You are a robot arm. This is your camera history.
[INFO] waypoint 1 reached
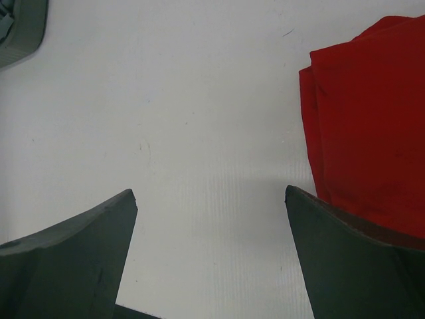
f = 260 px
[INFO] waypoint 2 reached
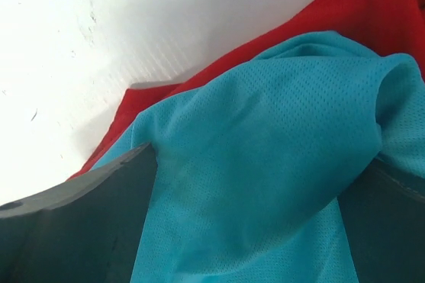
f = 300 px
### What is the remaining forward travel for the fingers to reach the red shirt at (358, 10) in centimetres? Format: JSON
{"result_cm": 3.1}

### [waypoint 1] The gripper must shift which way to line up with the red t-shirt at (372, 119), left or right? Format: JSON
{"result": "right"}

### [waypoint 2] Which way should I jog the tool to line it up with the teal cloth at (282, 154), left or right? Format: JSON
{"result": "right"}

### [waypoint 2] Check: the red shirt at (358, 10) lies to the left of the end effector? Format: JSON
{"result": false}

